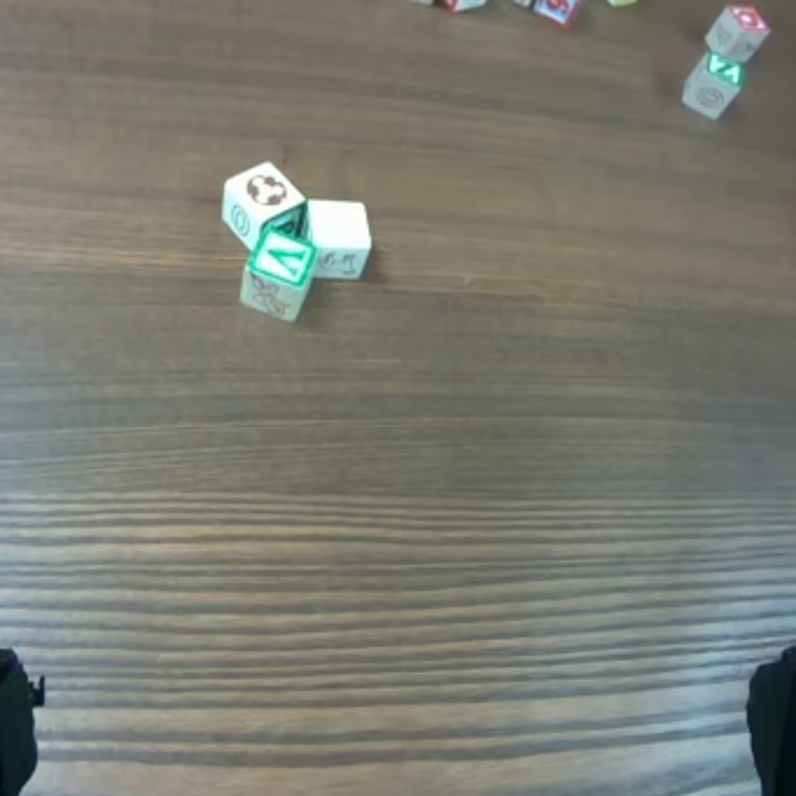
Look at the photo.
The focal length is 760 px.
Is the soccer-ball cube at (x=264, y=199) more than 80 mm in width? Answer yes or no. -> no
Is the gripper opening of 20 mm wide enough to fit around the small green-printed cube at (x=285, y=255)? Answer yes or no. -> no
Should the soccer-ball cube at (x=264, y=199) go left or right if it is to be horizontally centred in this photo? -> right
